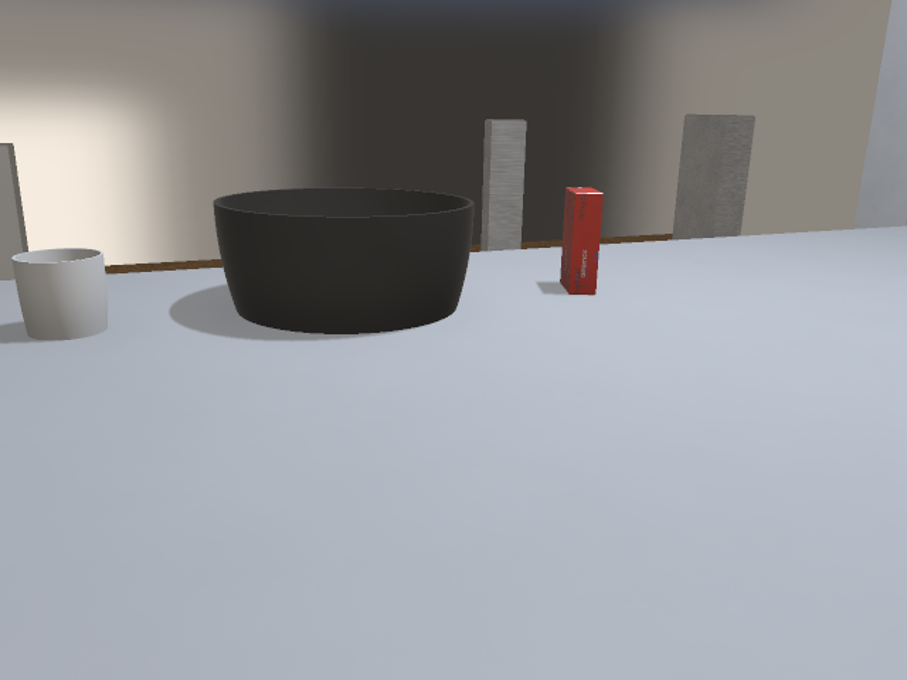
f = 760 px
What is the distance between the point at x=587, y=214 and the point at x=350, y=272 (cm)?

21.4cm

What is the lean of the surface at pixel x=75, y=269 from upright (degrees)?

0°

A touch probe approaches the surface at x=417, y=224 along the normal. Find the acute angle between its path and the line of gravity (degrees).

89°

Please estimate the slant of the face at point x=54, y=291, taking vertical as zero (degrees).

2°

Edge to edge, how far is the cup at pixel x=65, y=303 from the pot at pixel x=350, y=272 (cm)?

7.2cm

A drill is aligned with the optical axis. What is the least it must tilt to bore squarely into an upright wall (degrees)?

17°

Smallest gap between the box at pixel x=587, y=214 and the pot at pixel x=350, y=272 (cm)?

8.4cm

